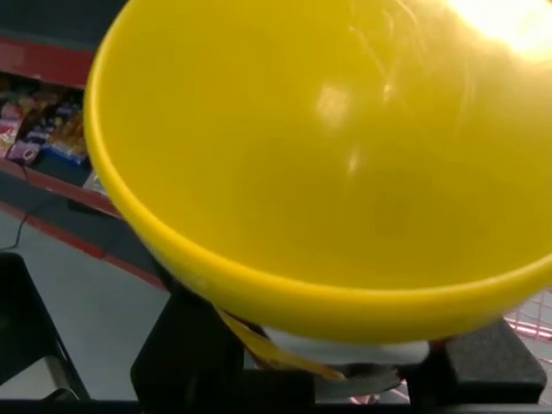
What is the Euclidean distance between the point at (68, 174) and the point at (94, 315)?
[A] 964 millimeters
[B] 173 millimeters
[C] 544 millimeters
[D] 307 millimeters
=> C
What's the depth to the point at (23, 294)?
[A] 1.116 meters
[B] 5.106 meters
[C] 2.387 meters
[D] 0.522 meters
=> D
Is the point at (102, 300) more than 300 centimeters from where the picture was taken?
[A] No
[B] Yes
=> A
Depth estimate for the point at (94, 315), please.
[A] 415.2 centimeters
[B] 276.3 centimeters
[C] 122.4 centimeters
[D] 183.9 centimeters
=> C
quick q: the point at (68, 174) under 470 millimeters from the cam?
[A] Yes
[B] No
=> B
